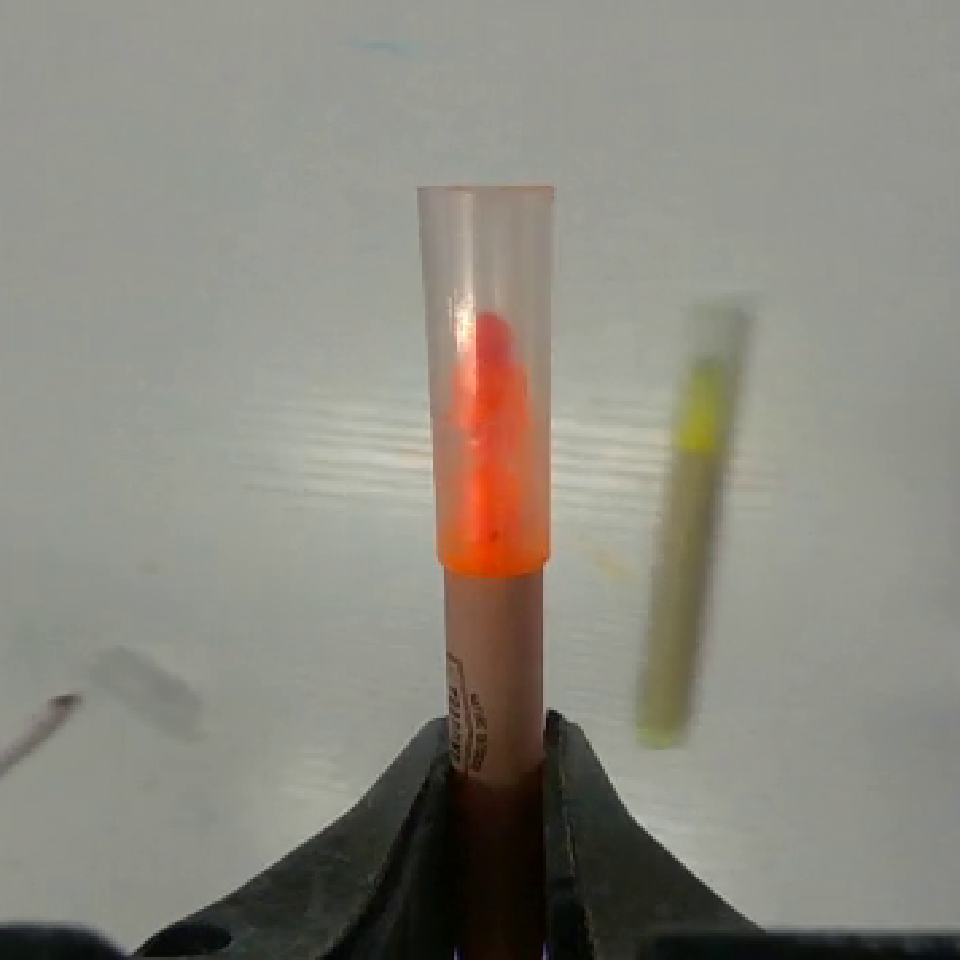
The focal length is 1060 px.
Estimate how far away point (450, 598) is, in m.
0.116
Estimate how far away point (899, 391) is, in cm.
26.6
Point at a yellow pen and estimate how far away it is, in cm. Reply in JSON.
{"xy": [719, 326], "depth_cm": 28.2}
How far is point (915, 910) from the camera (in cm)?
27.4
